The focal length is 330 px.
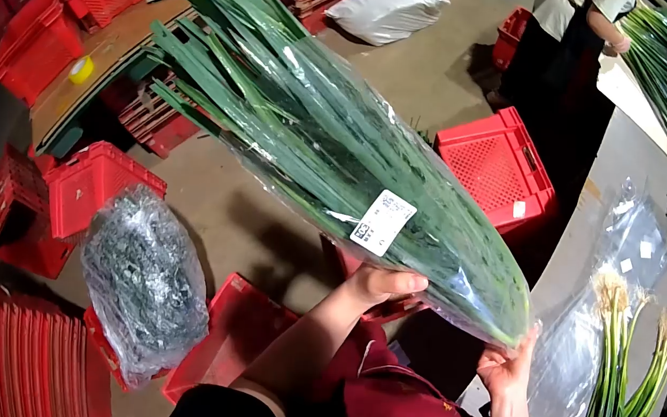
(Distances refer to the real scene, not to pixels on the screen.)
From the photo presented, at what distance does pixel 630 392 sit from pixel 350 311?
958mm

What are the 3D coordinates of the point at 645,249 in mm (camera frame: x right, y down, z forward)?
(932, 140, 653)

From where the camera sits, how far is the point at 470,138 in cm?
107.8

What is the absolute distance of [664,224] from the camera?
2.208ft

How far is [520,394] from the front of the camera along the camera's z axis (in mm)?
346

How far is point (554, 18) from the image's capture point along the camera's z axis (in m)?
0.89

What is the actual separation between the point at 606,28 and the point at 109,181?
202.0cm

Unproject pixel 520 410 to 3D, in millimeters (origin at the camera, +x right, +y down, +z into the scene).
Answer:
(243, 288, 338)

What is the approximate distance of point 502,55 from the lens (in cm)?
184.3

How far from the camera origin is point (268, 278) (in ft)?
5.02

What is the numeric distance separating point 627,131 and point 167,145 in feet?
7.19

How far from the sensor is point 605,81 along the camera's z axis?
0.87m

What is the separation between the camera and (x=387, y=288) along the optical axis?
0.28 metres

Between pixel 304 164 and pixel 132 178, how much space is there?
1405 mm

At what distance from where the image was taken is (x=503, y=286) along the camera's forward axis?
1.003ft

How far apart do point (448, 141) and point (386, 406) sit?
100.5 cm

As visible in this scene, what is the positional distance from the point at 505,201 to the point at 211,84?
1011 mm

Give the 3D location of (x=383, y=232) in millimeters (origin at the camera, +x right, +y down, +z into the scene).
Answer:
(39, 19, 252)
